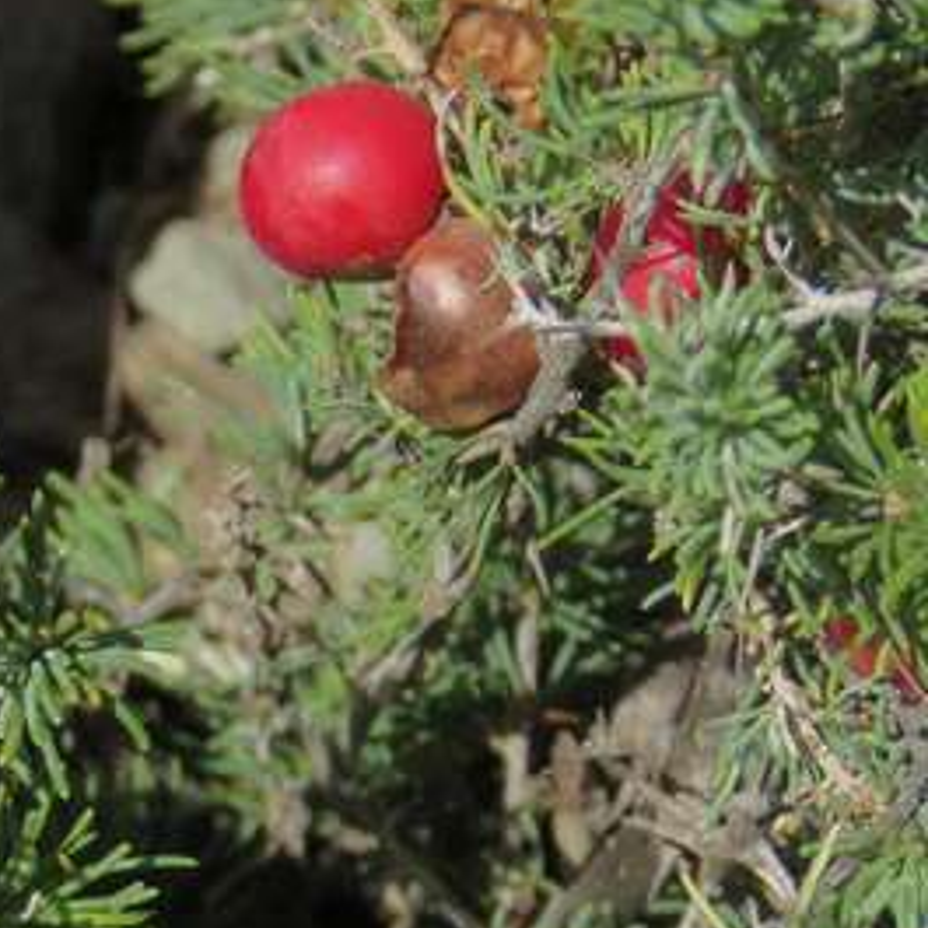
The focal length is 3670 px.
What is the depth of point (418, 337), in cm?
17.0
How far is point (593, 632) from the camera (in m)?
0.21
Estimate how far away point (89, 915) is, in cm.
17.0
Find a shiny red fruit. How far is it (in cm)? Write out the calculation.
Position in the image: (341, 180)
Endpoints: (257, 243), (432, 117)
Apparent size = √((432 − 257)² + (243 − 117)²) = 216 px
Actual size ≈ 1.0 cm
Depth = focal length × actual size / apparent size = 3670 × 1.0 / 216 = 17.0 cm
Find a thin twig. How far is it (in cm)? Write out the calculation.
Position in the image: (572, 344)
Endpoints: (506, 456), (674, 152)
Apparent size = √((674 − 506)² + (456 − 152)²) = 347 px
Actual size ≈ 1.6 cm
Depth = focal length × actual size / apparent size = 3670 × 1.6 / 347 = 16.9 cm
